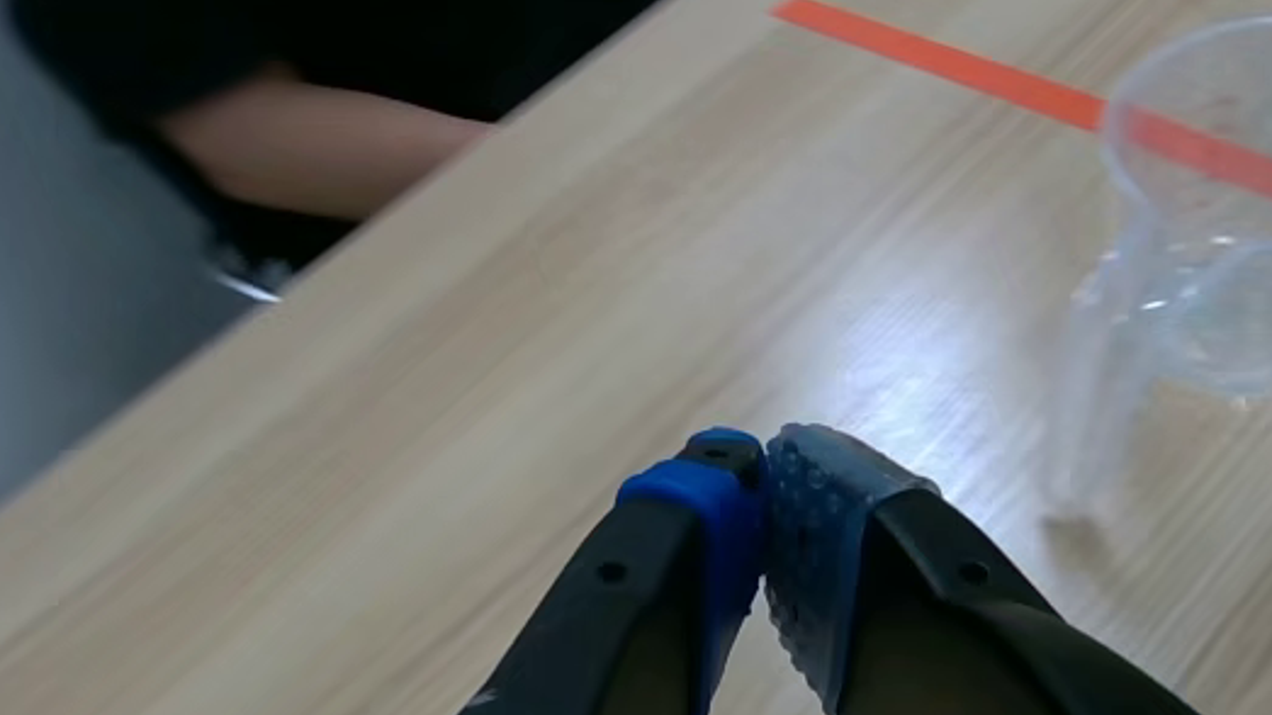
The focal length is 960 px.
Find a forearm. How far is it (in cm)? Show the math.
Location: (278, 142)
Edges: (304, 212), (333, 89)
Span in pixels = √((333 − 304)² + (212 − 89)²) = 126 px
True span ≈ 8.1 cm
Distance = focal length × true span / span in pixels = 960 × 8.1 / 126 = 61.7 cm
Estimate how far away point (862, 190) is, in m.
0.411
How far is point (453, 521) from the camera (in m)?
0.361
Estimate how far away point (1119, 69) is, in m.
0.417
